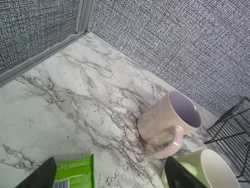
[request] Determine the length of the glossy pink mug located at (156, 119).
[reply] It's 13.6 cm long.
[request] Could you estimate how far the glossy pink mug located at (156, 119) is from the camera?
[reply] Depth: 24.1 cm.
